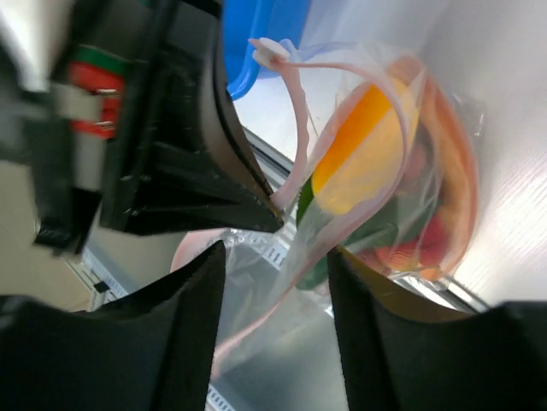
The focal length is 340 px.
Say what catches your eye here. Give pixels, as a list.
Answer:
- zipper [299, 120]

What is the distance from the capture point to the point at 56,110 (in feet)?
0.293

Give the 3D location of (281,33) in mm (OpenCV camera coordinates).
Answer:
(7, -186, 354)

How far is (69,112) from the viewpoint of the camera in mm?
90

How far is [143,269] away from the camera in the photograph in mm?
717

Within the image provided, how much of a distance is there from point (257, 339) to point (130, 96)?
0.563 metres

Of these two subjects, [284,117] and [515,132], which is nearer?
[515,132]

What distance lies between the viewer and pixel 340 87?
37.9 centimetres

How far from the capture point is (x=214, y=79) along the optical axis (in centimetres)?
11.9

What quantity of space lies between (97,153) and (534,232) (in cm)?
40.2

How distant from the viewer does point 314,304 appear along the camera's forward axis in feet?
1.642

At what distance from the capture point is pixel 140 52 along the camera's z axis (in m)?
0.084

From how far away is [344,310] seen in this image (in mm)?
110

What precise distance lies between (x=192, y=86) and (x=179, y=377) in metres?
0.079

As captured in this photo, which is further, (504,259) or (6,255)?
(6,255)

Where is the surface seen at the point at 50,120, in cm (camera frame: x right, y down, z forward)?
(-6.4, -2.4, 9.2)

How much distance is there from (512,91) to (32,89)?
0.387 meters

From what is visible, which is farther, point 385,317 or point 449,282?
point 449,282
